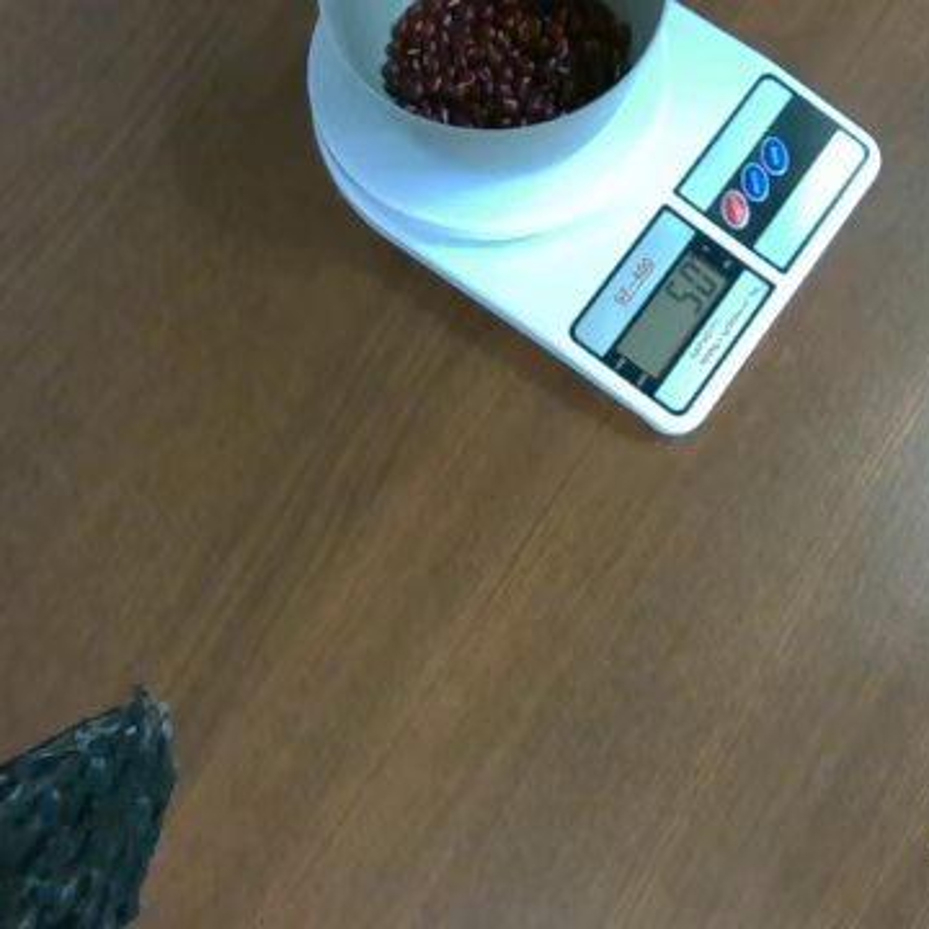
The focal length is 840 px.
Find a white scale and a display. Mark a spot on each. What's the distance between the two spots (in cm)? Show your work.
White scale: at (638, 249), depth ≈ 33.0 cm
Display: at (672, 313), depth ≈ 32.9 cm
Offset in the image plane ≈ 2.9 cm
Depth offset = 33.0 − 32.9 = 0.1 cm
Total distance = √(offset in the image plane² + depth offset²) = √(2.9² + 0.1²) = 2.9 cm
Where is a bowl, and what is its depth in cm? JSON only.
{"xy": [535, 143], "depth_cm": 28.9}
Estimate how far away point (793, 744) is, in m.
0.316
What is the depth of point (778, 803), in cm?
31.2
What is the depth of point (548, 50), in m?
0.310
